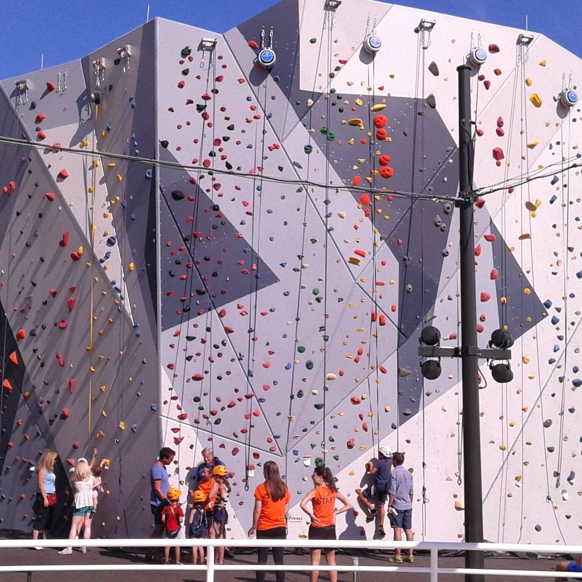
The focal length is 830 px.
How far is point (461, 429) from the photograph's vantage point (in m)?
13.8

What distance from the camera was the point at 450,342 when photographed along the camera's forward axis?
1395 cm

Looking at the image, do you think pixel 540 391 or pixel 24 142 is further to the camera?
pixel 540 391

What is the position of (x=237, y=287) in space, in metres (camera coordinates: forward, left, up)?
(13.10, 0.86, 0.05)

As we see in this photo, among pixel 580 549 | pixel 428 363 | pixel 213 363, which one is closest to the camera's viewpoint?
pixel 580 549

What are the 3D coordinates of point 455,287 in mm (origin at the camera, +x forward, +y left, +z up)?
(14008, -2791, 65)

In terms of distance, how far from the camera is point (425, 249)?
13961 millimetres

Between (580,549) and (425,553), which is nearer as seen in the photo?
(580,549)

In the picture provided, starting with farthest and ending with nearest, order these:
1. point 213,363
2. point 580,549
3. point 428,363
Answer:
point 213,363 > point 428,363 > point 580,549

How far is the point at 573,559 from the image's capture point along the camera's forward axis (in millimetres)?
12898

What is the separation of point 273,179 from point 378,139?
16.2 feet

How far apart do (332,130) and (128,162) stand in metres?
3.37

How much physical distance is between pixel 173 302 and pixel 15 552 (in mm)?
4347

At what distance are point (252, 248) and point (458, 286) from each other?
11.8 feet

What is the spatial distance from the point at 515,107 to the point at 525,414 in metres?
5.37

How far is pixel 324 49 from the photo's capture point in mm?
13719

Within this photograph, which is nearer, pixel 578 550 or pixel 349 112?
pixel 578 550

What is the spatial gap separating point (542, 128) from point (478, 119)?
128cm

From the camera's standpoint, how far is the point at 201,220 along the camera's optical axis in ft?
43.0

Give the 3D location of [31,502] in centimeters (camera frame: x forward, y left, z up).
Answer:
(1367, 429, -349)

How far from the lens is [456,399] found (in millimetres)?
13820

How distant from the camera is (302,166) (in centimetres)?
1347

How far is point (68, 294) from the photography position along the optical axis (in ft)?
44.9
